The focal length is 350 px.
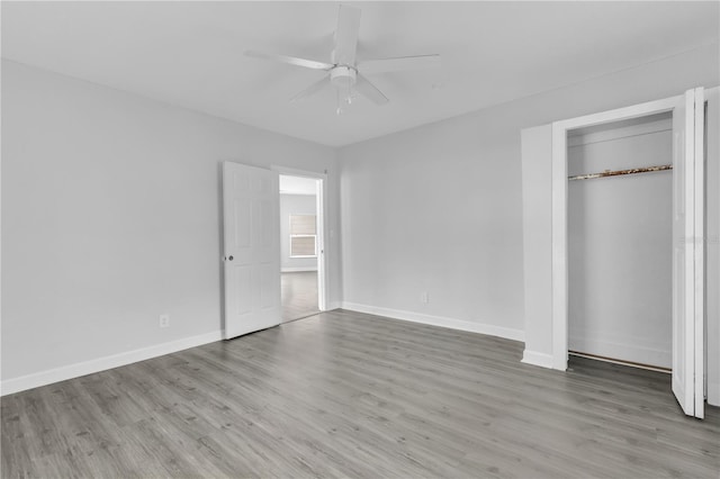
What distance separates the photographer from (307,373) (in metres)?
3.06

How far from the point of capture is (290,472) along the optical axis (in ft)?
5.88

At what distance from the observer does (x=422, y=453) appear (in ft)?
6.33

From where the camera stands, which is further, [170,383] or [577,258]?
[577,258]

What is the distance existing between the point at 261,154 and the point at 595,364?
434 cm

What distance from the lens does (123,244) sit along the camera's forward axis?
3.35 metres

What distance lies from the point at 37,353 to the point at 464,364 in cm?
361

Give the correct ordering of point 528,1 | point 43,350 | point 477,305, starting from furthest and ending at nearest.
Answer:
point 477,305, point 43,350, point 528,1

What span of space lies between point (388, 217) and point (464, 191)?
3.90ft

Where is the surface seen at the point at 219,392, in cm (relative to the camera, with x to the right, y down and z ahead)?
(-109, 119, 272)

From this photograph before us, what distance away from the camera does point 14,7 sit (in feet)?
7.05

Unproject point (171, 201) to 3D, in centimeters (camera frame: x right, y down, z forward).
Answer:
(-200, -40, 371)

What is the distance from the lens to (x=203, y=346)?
386cm

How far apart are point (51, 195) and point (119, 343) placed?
4.76 ft

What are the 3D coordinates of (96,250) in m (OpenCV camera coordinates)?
(-2.40, 0.10, 3.19)

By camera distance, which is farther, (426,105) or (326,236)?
(326,236)

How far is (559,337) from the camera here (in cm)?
305

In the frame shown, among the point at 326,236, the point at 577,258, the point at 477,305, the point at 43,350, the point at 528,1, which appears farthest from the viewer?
the point at 326,236

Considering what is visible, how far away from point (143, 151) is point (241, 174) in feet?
3.35

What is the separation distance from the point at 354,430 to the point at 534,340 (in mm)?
1957

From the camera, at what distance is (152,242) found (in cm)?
355

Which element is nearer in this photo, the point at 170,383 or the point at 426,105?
the point at 170,383

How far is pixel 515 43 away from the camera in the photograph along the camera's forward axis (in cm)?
265
